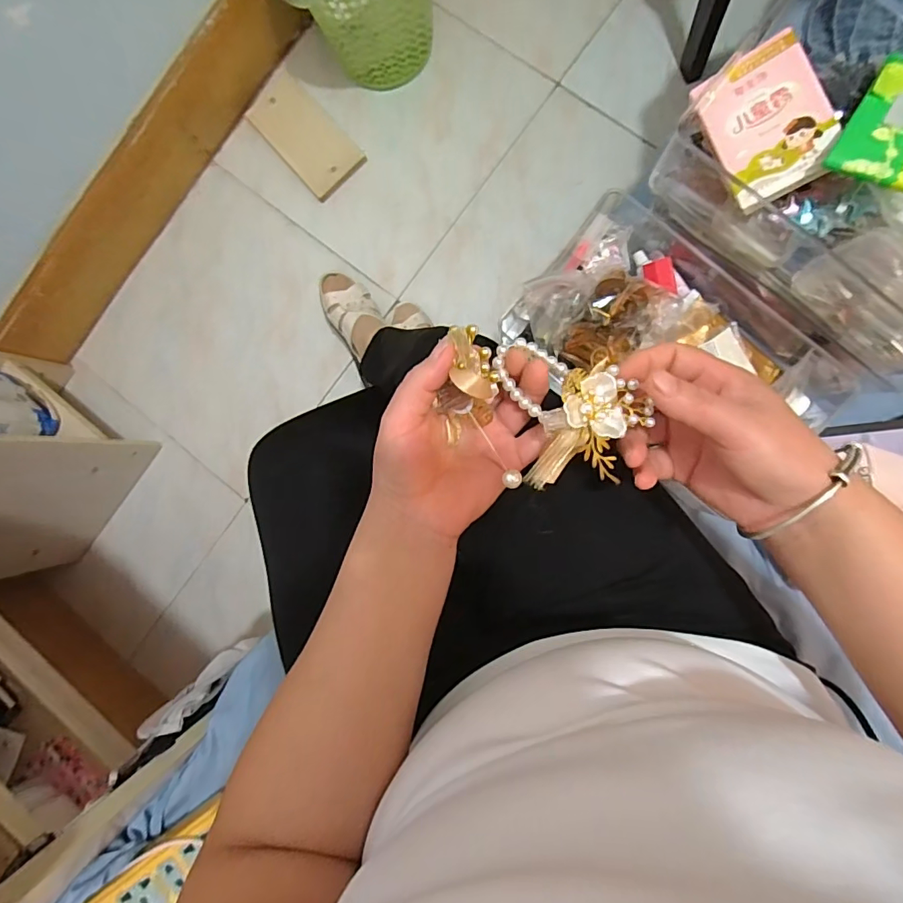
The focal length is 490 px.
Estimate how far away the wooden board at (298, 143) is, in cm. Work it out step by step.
Edge pixels: (262, 89), (346, 180)
Actual span ≈ 24.5 cm
Span in pixels = √((346 - 262)² + (180 - 89)²) = 124 px
Distance = focal length × actual span / span in pixels = 490 × 24.5 / 124 = 96.8 cm
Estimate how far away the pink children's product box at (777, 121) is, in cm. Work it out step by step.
Edge pixels: (735, 59), (802, 185)
Actual span ≈ 9.9 cm
Span in pixels = √((802 - 735)² + (185 - 59)²) = 143 px
Distance = focal length × actual span / span in pixels = 490 × 9.9 / 143 = 33.9 cm
